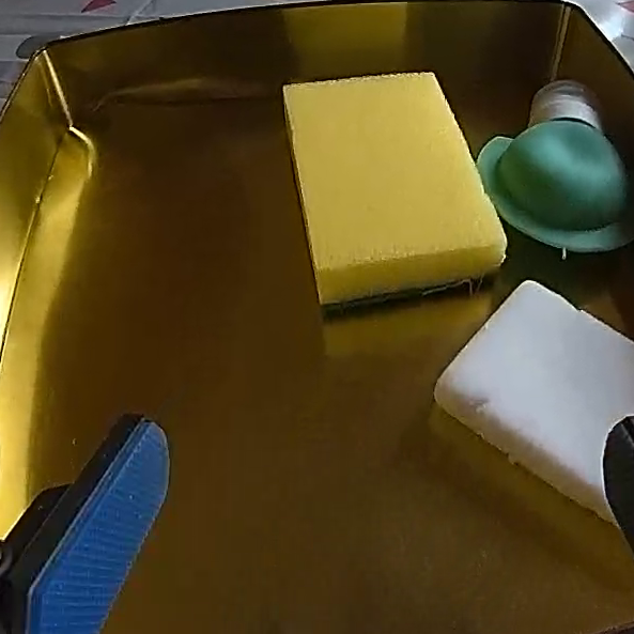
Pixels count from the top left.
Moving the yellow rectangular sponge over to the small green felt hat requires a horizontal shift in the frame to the right.
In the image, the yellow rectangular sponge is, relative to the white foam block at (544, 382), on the left.
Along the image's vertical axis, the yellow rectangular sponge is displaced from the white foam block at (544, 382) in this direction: up.
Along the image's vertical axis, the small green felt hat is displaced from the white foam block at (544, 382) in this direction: up.
